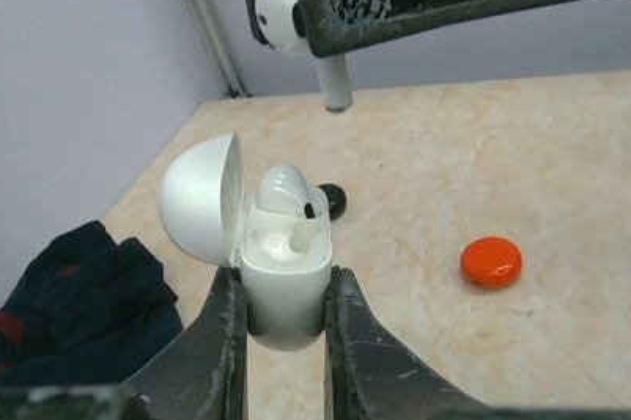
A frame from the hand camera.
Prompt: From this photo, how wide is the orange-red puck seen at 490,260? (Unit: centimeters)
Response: 4.8 cm

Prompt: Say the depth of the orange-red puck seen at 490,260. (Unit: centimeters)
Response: 49.9 cm

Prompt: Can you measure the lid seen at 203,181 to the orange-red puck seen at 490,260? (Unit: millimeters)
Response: 411 mm

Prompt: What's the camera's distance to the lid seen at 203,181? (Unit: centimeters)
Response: 13.3 cm

